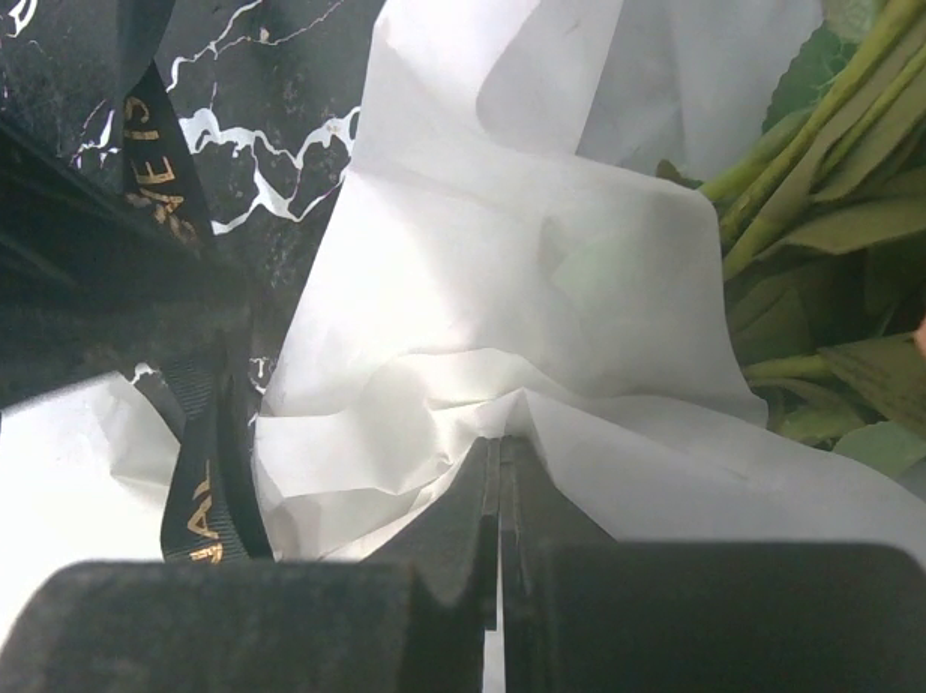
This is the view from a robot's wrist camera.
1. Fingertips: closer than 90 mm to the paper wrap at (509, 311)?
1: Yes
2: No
1
